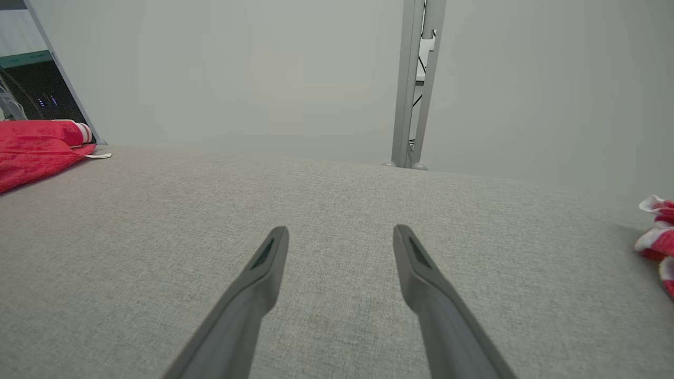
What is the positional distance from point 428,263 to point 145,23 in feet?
2.744

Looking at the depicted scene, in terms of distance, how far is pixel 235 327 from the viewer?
0.065 metres

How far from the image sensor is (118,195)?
0.273 meters

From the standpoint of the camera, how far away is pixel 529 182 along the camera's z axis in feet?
0.981

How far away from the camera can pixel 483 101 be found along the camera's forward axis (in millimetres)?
504

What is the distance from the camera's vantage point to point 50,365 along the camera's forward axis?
0.129 m

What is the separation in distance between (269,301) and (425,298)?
48 millimetres

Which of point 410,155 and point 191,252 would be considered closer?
point 191,252

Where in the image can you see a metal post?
(407, 79)

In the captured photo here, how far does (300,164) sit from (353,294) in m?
0.225

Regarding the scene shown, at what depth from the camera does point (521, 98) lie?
481mm

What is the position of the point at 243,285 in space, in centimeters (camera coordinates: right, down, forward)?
(-2.7, 2.2, 7.6)

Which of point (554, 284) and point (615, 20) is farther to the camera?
point (615, 20)

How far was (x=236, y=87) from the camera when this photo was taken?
62.3 centimetres

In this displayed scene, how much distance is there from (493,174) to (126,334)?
0.658 m

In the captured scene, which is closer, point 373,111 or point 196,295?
point 196,295

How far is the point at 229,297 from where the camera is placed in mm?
72

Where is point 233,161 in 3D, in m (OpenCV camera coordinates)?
(-0.143, -0.068, 0.359)

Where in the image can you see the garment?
(31, 152)
